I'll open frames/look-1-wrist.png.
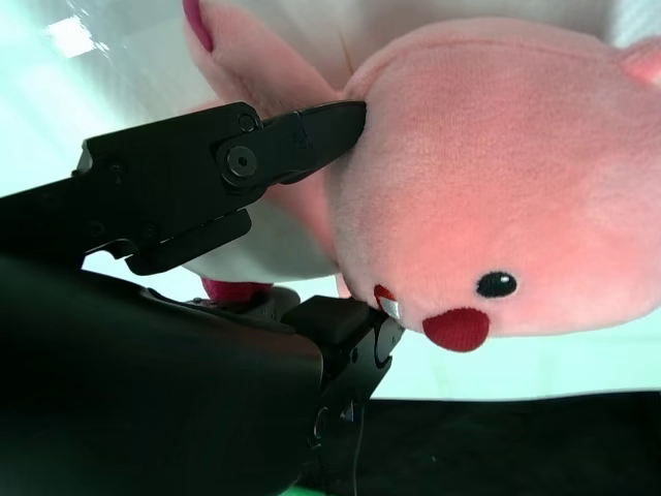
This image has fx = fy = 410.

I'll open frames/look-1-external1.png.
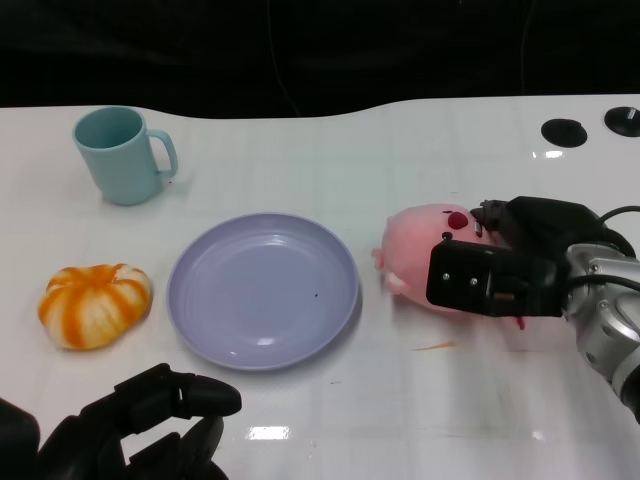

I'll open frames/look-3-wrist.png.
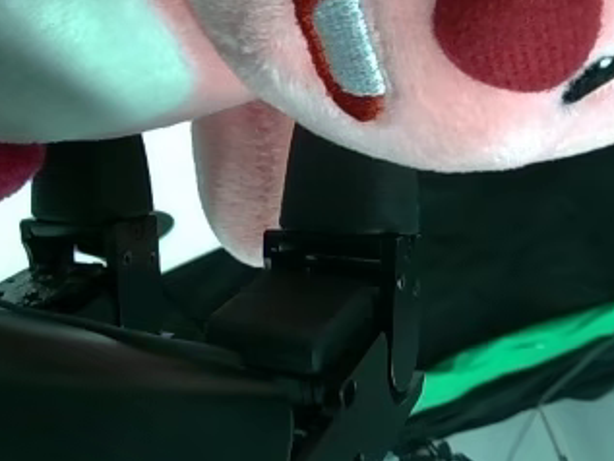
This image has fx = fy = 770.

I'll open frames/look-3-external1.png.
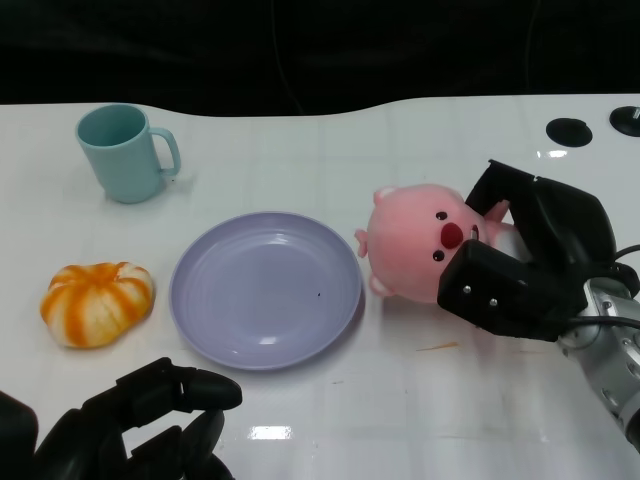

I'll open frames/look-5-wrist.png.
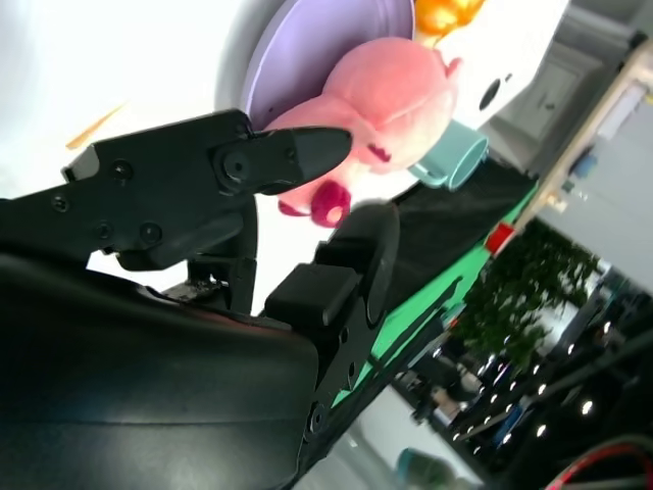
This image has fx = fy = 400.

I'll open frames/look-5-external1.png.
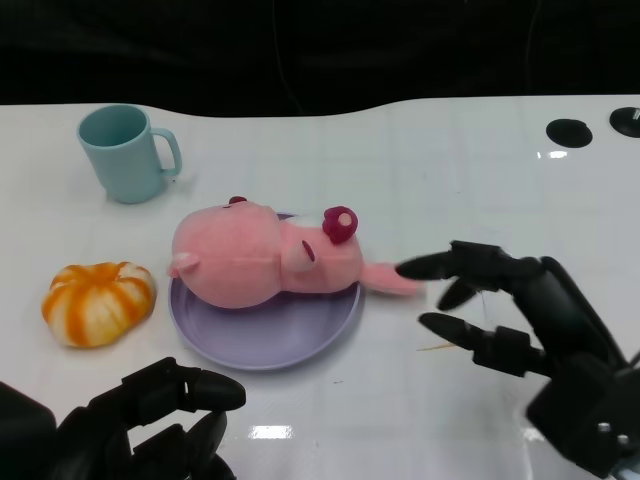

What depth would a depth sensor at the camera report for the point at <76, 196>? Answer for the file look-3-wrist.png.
13.9 cm
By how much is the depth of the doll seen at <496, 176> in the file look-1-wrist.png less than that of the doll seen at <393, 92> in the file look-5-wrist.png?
18.8 cm
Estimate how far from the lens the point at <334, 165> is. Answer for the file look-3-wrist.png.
12.6 cm
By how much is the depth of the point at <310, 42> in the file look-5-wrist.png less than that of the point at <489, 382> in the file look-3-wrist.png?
58.5 cm
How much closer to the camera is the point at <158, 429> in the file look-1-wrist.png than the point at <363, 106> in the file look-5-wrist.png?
23.7 cm
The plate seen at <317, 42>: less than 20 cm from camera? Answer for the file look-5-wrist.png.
No
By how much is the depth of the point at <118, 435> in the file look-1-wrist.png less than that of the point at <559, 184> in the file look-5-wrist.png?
202.3 cm
